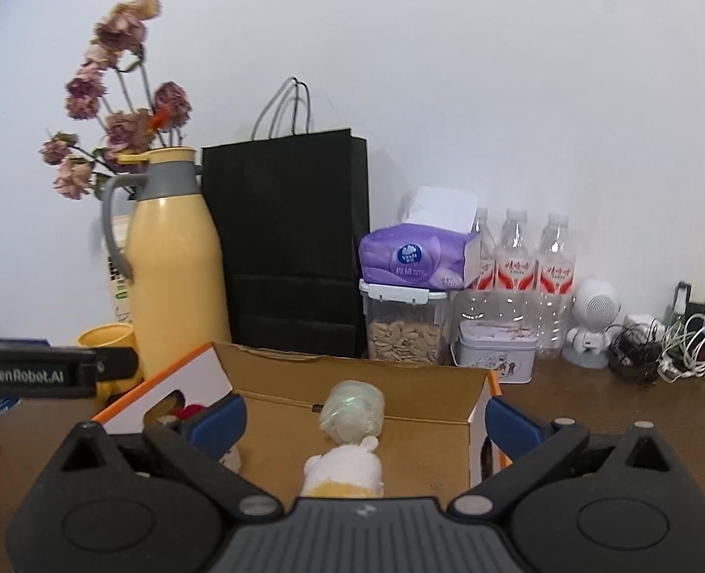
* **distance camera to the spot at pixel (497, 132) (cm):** 50.7
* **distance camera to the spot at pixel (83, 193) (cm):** 47.9
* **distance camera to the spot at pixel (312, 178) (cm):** 47.9
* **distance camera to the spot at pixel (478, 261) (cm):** 47.6
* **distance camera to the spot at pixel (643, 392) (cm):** 38.9
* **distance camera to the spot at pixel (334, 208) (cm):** 47.7
